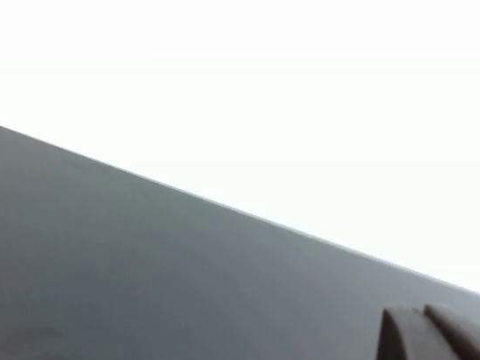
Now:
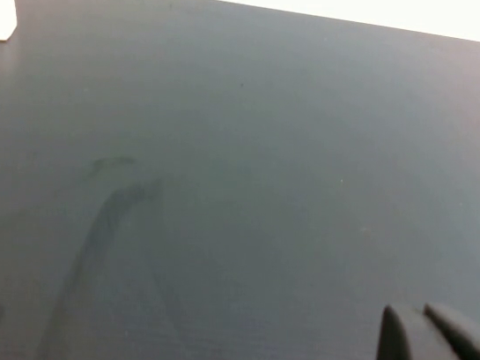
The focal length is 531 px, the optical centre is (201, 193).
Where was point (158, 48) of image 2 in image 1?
[110, 223]
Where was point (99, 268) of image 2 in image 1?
out of view
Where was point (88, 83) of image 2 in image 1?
[37, 248]
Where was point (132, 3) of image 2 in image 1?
[93, 176]
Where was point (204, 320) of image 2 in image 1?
out of view
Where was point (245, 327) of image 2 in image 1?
out of view
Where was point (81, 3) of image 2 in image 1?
[46, 168]
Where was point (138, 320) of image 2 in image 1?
out of view
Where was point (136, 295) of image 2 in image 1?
out of view
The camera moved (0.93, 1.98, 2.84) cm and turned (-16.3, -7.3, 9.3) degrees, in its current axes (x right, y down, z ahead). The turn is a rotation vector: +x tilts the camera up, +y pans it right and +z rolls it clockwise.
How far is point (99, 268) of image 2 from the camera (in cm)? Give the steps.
In image 1: out of view, so can't triangulate
Depth ≈ 25.5 cm
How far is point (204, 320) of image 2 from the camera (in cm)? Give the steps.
In image 1: out of view, so can't triangulate
Depth ≈ 23.9 cm
